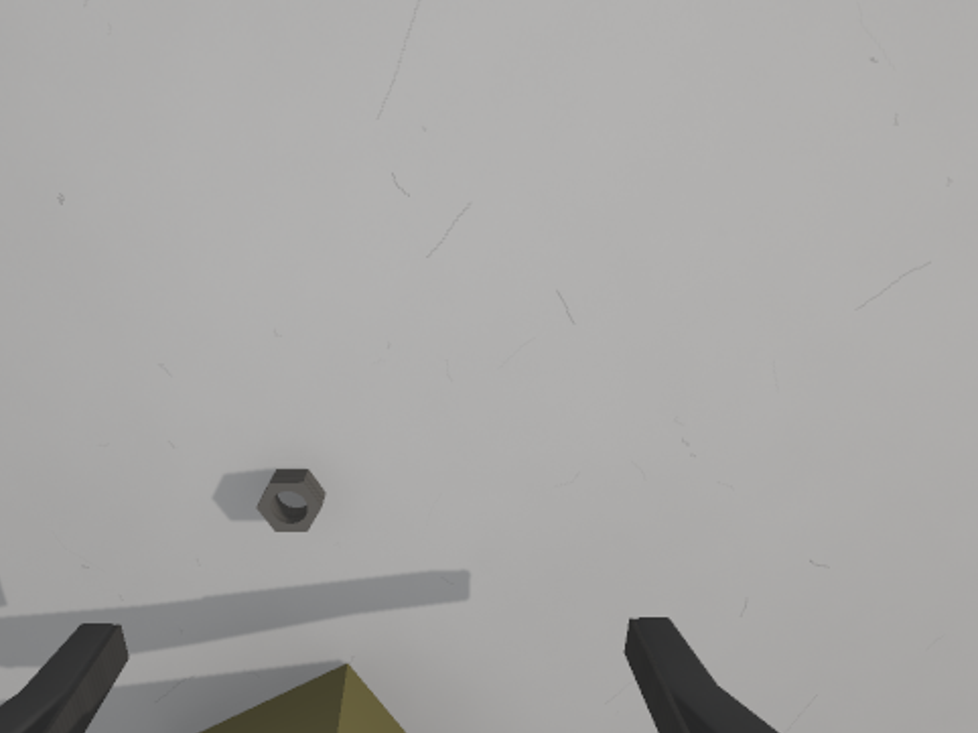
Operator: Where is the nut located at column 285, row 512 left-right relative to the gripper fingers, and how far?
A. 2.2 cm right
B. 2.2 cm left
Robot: B
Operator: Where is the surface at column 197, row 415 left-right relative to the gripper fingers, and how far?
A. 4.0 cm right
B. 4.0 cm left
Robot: B
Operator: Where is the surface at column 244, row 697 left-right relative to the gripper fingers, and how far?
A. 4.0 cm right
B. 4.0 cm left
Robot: B
